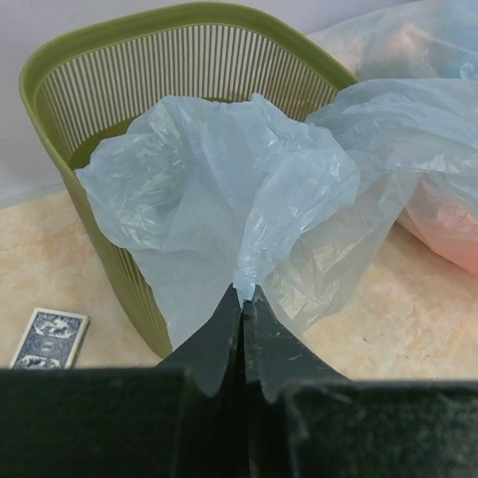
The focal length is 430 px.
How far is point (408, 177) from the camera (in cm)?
21.6
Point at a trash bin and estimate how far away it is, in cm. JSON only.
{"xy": [215, 52], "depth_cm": 44.7}
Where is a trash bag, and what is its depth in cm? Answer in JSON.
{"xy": [221, 176], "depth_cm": 20.5}
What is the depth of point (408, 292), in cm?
60.1
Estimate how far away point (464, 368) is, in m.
0.542
